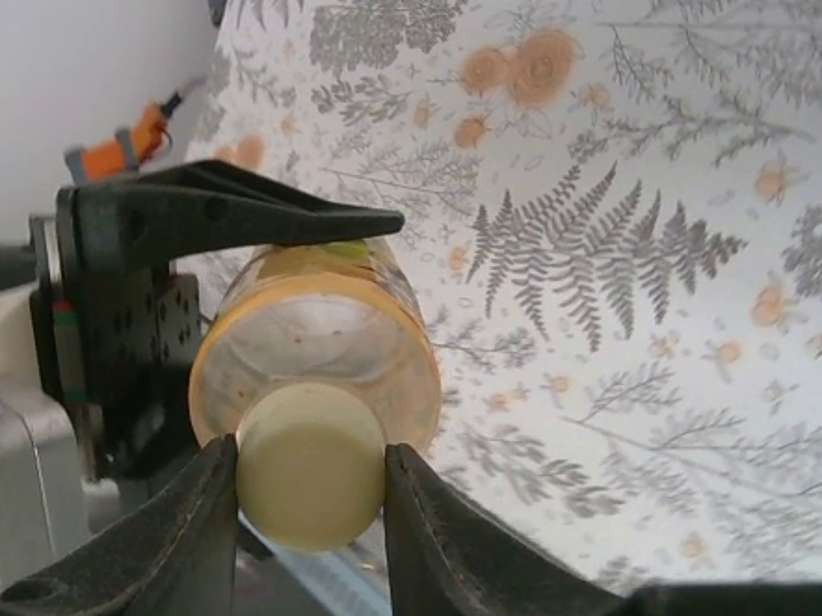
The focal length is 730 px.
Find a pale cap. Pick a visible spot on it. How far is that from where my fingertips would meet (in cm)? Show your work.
Where the fingertips would meet: pixel (313, 456), depth ≈ 14.9 cm
Pale cap: pixel (309, 482), depth ≈ 13.7 cm
Ahead = object depth - fingertip depth = 13.7 - 14.9 = -1.2 cm
Right of the fingertips ≈ -0.1 cm
Down from the fingertips ≈ 0.4 cm
Distance = √(ahead² + right² + down²) = √((-1.2)² + (-0.1)² + 0.4²) = 1.3 cm
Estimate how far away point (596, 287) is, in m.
0.40
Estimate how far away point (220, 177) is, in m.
0.25
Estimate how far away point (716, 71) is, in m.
0.36
